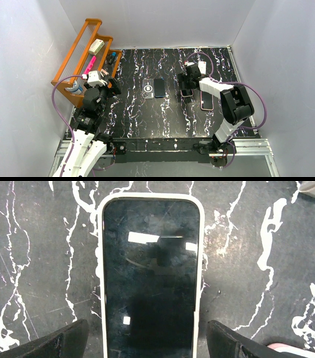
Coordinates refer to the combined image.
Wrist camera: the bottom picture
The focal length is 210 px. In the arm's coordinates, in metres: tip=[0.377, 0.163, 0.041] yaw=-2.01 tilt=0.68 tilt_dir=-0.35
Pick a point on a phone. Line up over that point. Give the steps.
Phone: at (149, 287)
Where the gripper would land: (148, 318)
Gap right in the picture ≈ 0.002 m
Gap up in the picture ≈ 0.024 m
Picture right, in the arm's axes = (cos(yaw), sin(yaw)) = (cos(-2.01), sin(-2.01)) = (-0.425, -0.905)
Picture up, in the arm's axes = (-sin(yaw), cos(yaw)) = (0.905, -0.425)
Move = gap right × picture right + gap up × picture up = 0.002 × (-0.425, -0.905) + 0.024 × (0.905, -0.425) = (0.021, -0.012) m
New position = tip + move = (0.377, 0.163) + (0.021, -0.012) = (0.398, 0.151) m
Length of the move = √(0.021² + (-0.012)²) = 0.024 m
Lined up to begin with (within 0.02 m)? 0.024 ≥ 0.02, so no
